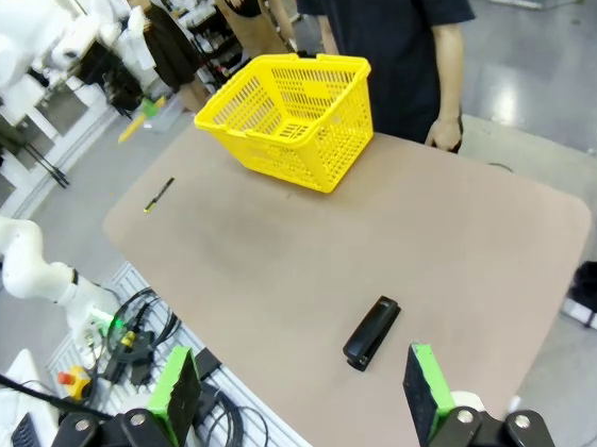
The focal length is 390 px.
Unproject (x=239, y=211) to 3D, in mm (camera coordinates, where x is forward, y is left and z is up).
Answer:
(889, 136, 29)

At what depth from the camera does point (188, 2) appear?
8.134 ft

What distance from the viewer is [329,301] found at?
66.0 centimetres

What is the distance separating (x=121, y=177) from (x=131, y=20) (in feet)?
10.055

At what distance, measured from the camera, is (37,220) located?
3647 mm

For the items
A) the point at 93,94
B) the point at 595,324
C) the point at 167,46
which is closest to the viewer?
the point at 595,324

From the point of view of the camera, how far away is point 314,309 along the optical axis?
66.3 cm

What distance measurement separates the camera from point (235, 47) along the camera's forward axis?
126.45 inches

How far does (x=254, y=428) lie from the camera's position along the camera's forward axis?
2.344 feet

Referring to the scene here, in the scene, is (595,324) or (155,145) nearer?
(595,324)

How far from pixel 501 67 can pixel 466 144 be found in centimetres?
81.1

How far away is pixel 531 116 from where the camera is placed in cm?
189.6

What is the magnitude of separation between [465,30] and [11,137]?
4.651 m

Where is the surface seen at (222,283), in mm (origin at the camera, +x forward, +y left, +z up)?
(782, 157, -124)

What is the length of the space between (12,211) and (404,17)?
468.7cm

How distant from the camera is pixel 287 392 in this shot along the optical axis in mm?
589

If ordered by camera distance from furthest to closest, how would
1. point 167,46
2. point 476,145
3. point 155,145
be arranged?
point 155,145
point 167,46
point 476,145

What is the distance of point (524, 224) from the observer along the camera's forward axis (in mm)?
589

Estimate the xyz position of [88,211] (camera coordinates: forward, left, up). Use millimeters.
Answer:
(3176, 1919, 127)

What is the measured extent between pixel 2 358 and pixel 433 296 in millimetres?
3564

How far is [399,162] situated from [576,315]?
3.375ft

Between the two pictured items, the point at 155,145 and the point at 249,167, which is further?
the point at 155,145

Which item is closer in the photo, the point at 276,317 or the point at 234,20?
the point at 276,317
